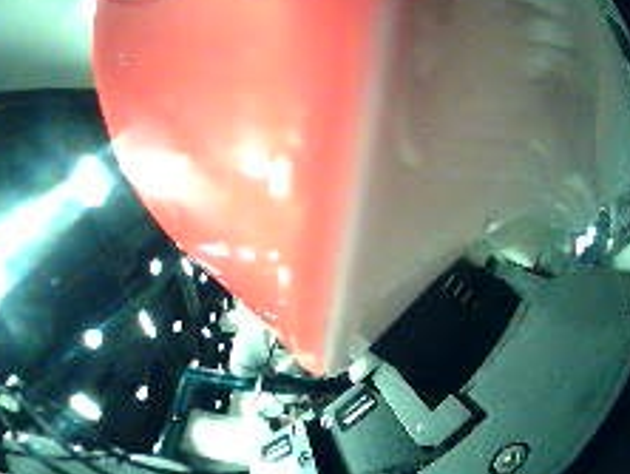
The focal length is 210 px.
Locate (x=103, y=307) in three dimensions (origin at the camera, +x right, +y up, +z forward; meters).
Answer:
(-3.059, -1.233, 2.244)

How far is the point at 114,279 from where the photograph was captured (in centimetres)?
246.7

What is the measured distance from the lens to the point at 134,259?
9.405 ft

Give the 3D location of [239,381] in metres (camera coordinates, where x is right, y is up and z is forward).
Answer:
(-0.208, -0.453, 0.579)

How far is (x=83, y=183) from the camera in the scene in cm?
164.0

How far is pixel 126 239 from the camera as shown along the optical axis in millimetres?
2666

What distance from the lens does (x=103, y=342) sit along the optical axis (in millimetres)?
2172

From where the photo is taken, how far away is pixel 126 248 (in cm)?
267.7

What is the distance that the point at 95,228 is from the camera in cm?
205.6

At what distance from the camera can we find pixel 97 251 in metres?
2.140

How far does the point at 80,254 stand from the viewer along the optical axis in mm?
1860
